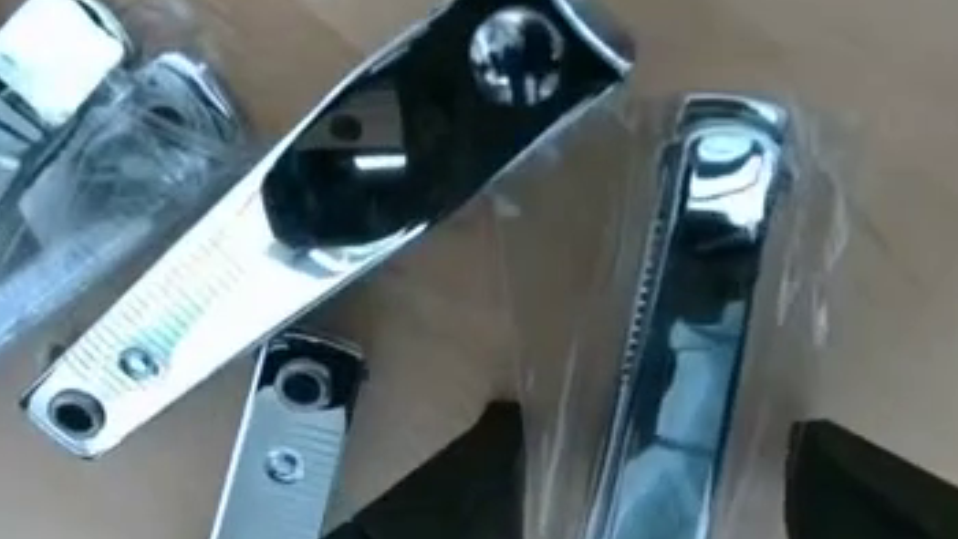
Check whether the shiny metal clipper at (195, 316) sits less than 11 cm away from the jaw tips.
Yes.
